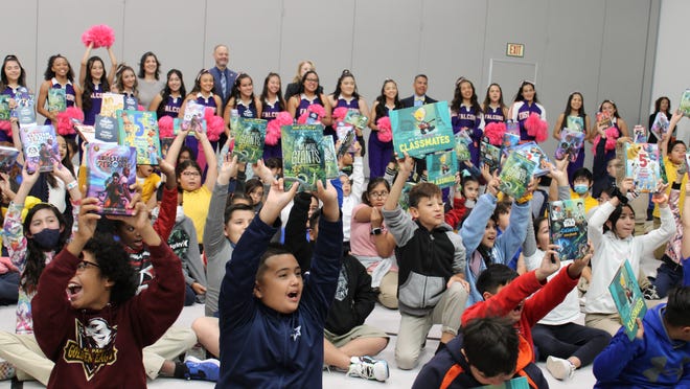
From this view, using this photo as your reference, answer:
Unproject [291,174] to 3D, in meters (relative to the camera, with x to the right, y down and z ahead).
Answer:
(-0.20, -0.08, 2.92)

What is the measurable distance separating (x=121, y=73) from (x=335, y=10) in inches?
178

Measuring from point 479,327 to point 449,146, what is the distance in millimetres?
2404

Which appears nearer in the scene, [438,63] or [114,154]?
[114,154]

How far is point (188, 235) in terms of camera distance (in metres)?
5.43

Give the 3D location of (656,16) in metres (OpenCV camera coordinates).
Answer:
(5.61, -3.21, 13.83)

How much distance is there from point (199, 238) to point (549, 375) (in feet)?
9.67

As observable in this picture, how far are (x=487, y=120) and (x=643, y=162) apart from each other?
18.0 ft

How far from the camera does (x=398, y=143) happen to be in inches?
185

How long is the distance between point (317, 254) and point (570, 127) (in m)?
6.05

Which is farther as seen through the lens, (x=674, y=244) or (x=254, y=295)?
(x=674, y=244)

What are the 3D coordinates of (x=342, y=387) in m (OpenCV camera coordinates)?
(-0.01, 1.06, 4.21)

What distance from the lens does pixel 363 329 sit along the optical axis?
15.3 ft

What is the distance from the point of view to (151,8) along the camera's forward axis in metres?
11.1

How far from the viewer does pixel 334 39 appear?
12133mm

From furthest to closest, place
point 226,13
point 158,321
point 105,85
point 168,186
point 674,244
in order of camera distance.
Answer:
point 226,13, point 105,85, point 674,244, point 168,186, point 158,321

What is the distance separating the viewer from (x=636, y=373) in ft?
10.2

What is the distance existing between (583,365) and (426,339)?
98 cm

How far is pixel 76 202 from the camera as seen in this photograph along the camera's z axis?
3268mm

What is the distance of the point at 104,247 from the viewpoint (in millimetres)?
2539

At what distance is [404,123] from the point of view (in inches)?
187

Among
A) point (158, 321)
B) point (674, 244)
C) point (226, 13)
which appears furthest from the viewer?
point (226, 13)

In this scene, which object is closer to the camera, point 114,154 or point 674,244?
point 114,154
